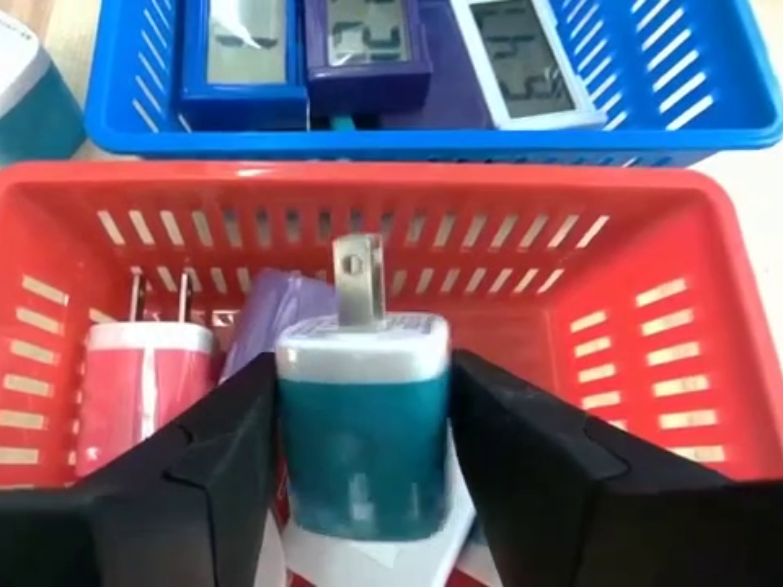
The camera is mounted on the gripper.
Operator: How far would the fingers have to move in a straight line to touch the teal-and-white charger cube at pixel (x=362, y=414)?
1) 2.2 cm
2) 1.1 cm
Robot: 1
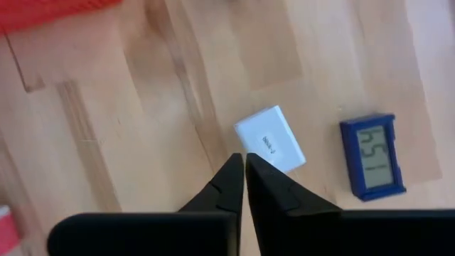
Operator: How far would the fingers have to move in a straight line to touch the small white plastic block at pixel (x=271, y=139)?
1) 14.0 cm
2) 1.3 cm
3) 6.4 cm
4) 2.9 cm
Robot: 3
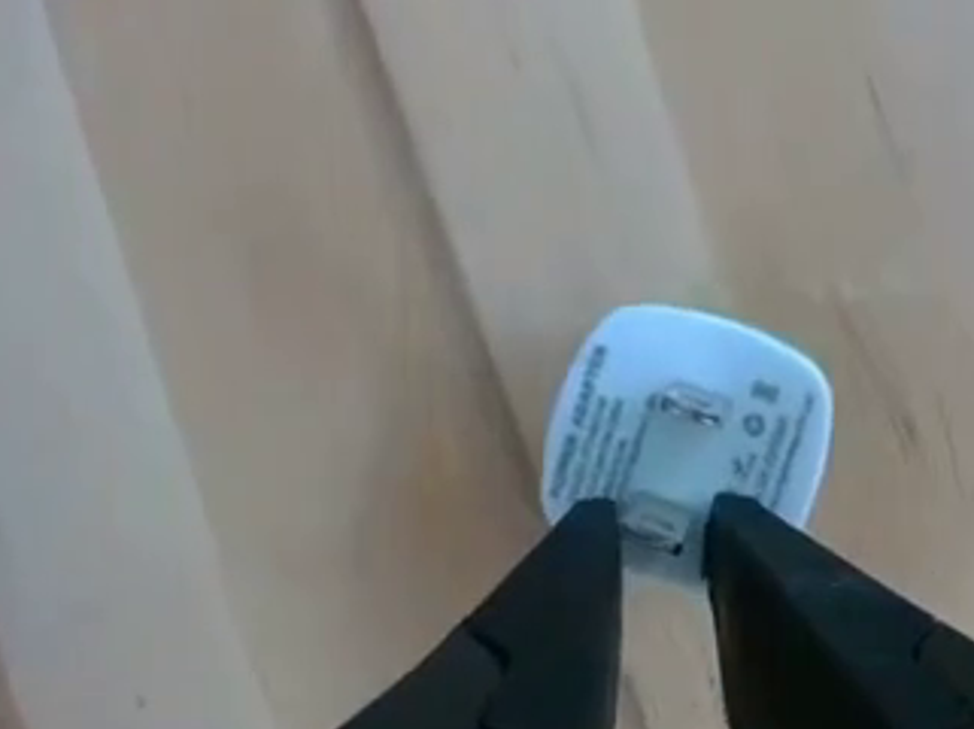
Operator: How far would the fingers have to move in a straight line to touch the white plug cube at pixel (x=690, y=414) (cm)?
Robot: 1.5 cm
